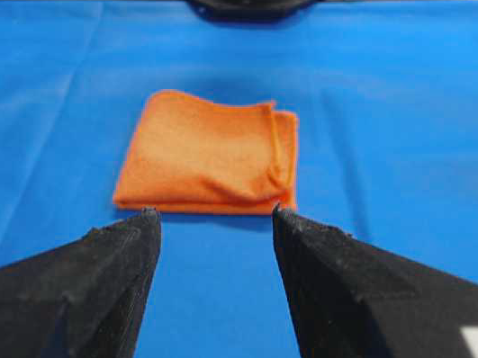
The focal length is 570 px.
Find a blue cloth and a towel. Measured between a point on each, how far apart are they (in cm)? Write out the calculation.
Blue cloth: at (388, 83), depth ~ 61.6 cm
Towel: at (204, 156), depth ~ 49.1 cm
Difference across the image ~ 21.7 cm
Depth difference = 61.6 - 49.1 = 12.5 cm
Total distance = sqrt(difference across the image**2 + depth difference**2) = sqrt(21.7**2 + 12.5**2) = 25.0 cm
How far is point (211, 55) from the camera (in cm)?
67.0
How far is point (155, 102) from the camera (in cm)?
54.5
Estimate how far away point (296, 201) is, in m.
0.475
